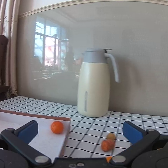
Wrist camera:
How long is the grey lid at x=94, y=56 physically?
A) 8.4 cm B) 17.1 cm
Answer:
A
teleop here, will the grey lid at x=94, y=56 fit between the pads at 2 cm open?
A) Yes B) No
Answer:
B
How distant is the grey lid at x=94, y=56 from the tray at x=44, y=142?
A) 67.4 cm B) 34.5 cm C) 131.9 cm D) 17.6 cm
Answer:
B
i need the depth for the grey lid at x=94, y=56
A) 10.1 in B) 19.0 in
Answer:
B
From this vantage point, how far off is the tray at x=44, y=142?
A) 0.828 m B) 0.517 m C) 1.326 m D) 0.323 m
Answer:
D
